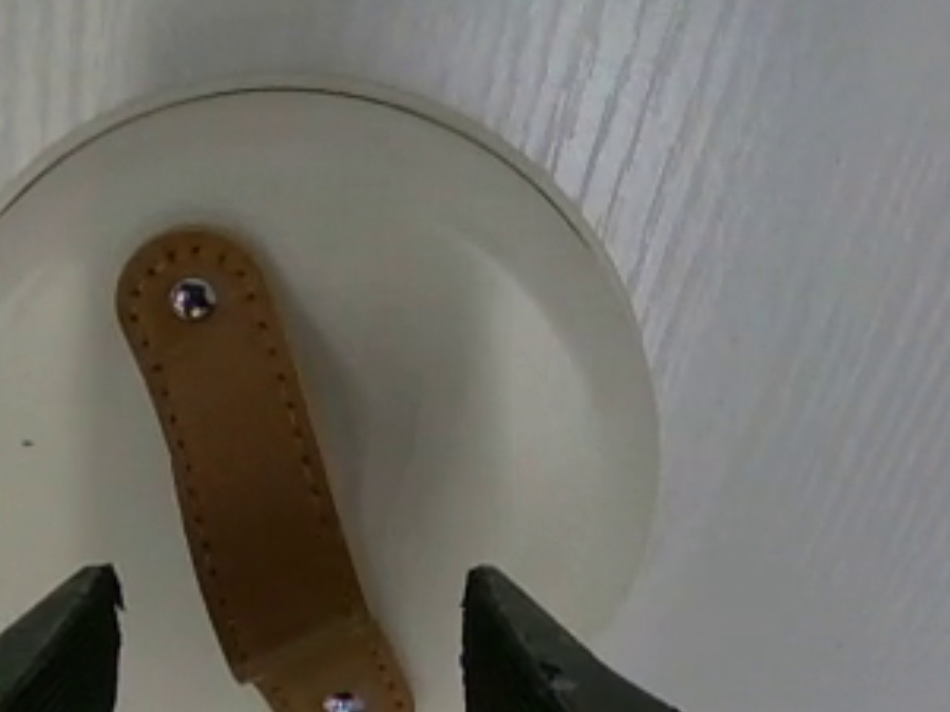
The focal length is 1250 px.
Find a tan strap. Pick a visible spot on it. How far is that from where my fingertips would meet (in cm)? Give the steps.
Where the fingertips would meet: at (281, 587), depth ~ 14.9 cm
Tan strap: at (251, 488), depth ~ 15.2 cm
Ahead = object depth - fingertip depth = 15.2 - 14.9 = 0.3 cm
Right of the fingertips ~ -0.4 cm
Down from the fingertips ~ -1.2 cm
Total distance = sqrt(ahead**2 + right**2 + down**2) = sqrt(0.3**2 + (-0.4)**2 + (-1.2)**2) = 1.3 cm
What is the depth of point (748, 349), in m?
0.18
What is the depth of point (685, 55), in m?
0.17
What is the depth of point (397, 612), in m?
0.17
